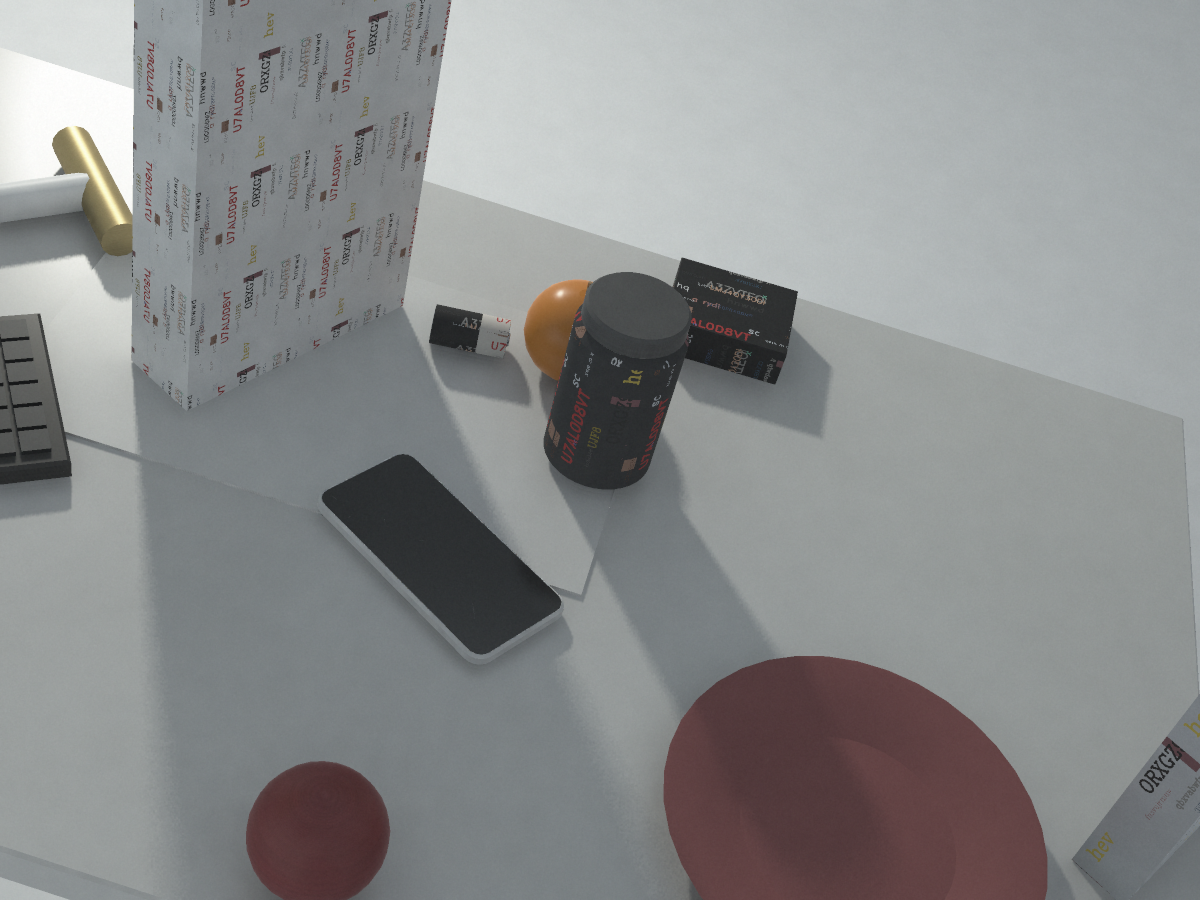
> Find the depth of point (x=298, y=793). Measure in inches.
Approximately 29.0 in.
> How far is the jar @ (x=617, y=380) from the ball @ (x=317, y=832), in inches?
Approximately 12.8 in.
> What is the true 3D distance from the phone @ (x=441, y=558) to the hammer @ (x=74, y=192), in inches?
Approximately 14.7 in.
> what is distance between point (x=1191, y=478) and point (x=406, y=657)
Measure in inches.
Approximately 60.8 in.
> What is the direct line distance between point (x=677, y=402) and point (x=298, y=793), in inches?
Approximately 17.0 in.
